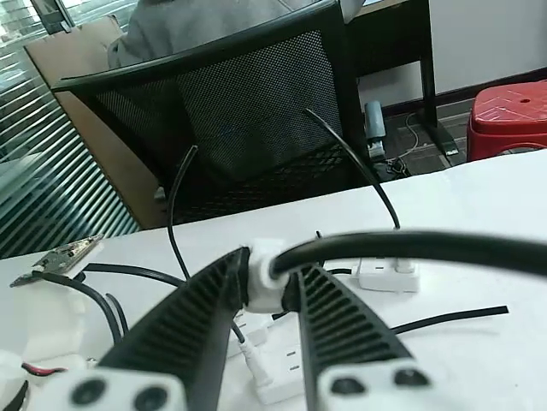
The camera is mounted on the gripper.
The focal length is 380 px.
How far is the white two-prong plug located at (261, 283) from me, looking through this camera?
4.8 inches
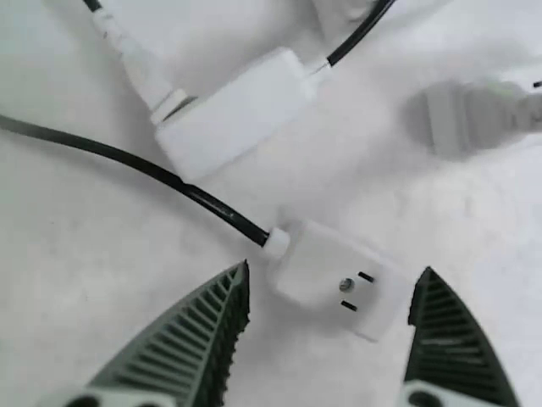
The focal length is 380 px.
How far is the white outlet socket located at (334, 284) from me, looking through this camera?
5.5 inches
